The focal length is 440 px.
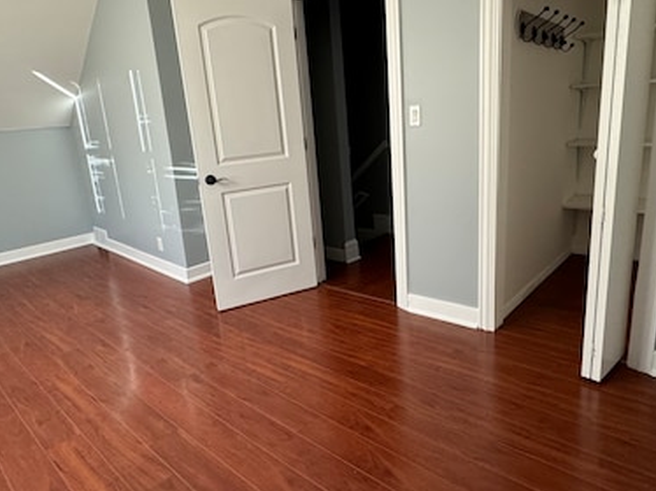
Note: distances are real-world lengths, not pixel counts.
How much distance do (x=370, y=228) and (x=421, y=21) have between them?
99.7 inches

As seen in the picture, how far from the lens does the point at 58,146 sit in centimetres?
469

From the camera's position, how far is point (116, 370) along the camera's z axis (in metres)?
2.36

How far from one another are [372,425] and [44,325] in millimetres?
2382

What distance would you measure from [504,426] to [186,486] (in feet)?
3.95

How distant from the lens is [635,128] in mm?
1739

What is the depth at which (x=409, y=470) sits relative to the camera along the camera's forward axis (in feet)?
5.21

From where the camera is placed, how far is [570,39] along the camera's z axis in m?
2.80

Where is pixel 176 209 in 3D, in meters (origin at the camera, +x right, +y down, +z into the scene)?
(-1.20, -0.30, 3.50)

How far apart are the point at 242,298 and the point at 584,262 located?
8.37ft

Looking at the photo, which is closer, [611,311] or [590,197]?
[611,311]

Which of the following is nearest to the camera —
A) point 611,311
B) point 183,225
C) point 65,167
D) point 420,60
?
point 611,311

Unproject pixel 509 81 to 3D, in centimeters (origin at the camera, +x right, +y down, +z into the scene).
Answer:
(91, -82, 216)

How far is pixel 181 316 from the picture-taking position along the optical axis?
2.96m

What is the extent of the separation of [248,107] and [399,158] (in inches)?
40.3

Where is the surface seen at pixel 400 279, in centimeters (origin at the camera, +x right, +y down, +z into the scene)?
(45, 20, 275)

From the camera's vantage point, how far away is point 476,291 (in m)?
2.47

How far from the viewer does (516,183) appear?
2.48 m

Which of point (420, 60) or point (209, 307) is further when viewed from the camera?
point (209, 307)

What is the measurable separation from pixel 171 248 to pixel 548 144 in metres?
2.93

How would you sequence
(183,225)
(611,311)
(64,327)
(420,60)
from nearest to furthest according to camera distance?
(611,311) < (420,60) < (64,327) < (183,225)

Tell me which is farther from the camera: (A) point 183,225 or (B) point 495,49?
(A) point 183,225

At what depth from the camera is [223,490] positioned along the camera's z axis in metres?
1.57
